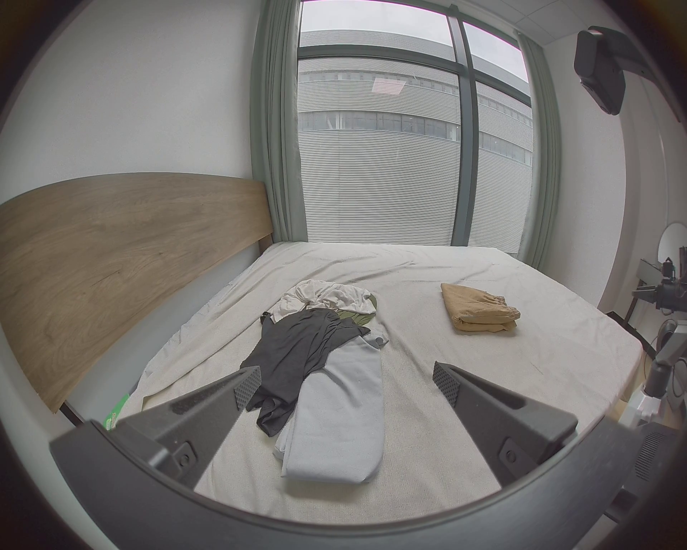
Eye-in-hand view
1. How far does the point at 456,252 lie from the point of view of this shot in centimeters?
Roughly 122.8 cm.
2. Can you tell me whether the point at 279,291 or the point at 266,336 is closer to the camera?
The point at 266,336.
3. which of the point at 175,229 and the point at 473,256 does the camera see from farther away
The point at 473,256.
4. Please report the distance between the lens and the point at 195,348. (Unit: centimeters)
Roughly 38.4 cm.
